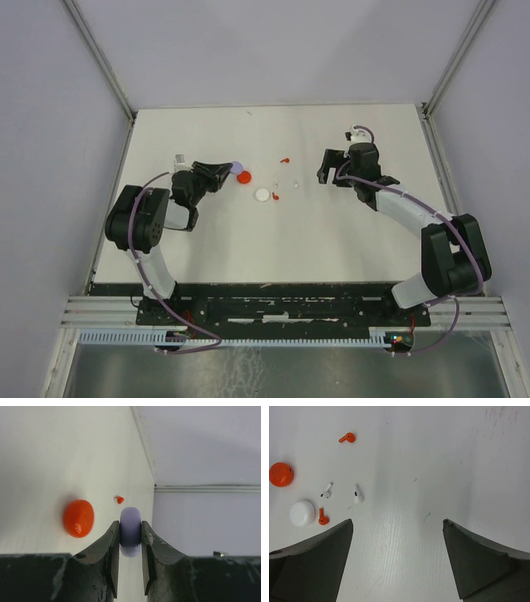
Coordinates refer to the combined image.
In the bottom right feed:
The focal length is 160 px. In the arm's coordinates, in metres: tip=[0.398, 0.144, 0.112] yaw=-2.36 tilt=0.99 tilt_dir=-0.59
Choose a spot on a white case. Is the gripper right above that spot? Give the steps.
White case: at (302, 513)
Where the gripper would land: (416, 519)
Offset right in the picture ≈ -0.205 m
Offset up in the picture ≈ 0.011 m
Picture right, in the arm's axes = (cos(yaw), sin(yaw)) = (cos(-2.36), sin(-2.36)) = (-0.710, -0.704)
Picture up, in the arm's axes = (-sin(yaw), cos(yaw)) = (0.704, -0.710)
Move = offset right × picture right + offset up × picture up = -0.205 × (-0.710, -0.704) + 0.011 × (0.704, -0.710) = (0.153, 0.137) m
Goal = tip + move = (0.398, 0.144) + (0.153, 0.137) = (0.551, 0.281) m
Length of the move = √(0.153² + 0.137²) = 0.205 m
Lined up (within 0.02 m)? 0.205 ≥ 0.02, so no
